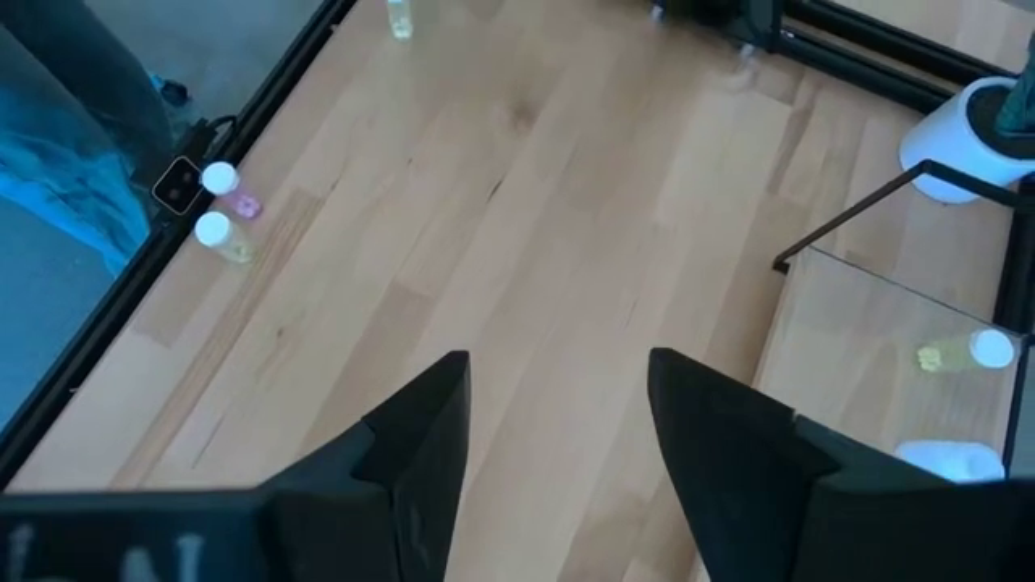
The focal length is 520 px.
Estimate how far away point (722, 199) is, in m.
0.52
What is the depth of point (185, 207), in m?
0.47
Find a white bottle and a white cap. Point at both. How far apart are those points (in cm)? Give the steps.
White bottle: at (217, 233), depth ≈ 41.7 cm
White cap: at (993, 353), depth ≈ 36.9 cm
Offset in the image plane ≈ 58.9 cm
Depth offset = 41.7 − 36.9 = 4.8 cm
Distance = √(offset in the image plane² + depth offset²) = √(58.9² + 4.8²) = 59.1 cm
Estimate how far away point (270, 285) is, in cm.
46.9
